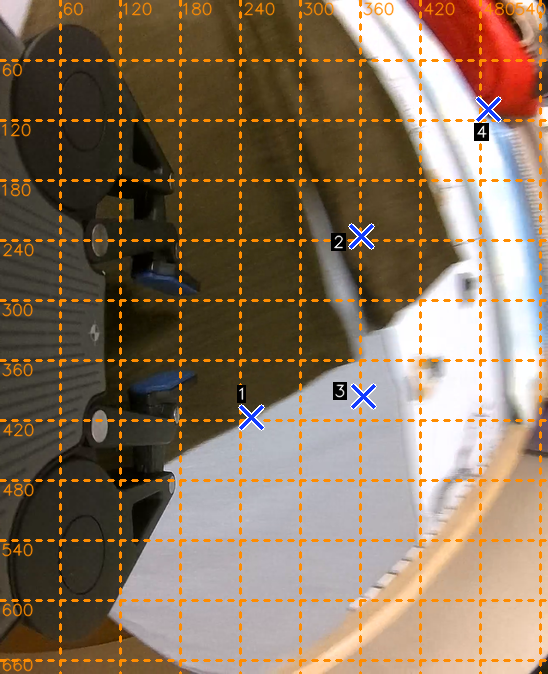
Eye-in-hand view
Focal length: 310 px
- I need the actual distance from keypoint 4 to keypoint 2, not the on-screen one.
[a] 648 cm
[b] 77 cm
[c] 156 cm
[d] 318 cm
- [b]
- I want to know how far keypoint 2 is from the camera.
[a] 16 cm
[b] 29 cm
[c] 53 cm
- [b]
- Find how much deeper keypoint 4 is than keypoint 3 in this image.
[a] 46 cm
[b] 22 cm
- [b]
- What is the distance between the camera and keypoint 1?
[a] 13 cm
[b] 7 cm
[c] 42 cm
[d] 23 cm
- [d]
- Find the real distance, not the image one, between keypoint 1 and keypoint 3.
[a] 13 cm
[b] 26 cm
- [a]
